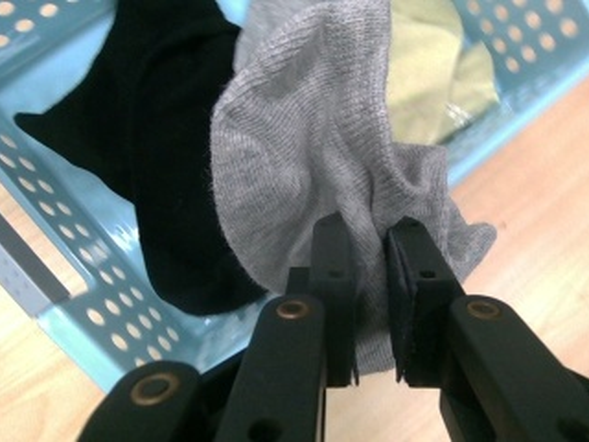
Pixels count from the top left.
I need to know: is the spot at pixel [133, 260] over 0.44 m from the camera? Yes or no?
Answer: no
